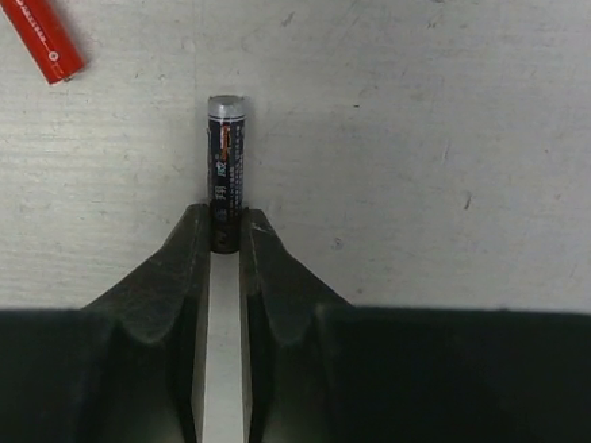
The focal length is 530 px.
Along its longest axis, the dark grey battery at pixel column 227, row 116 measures 4.4 cm.
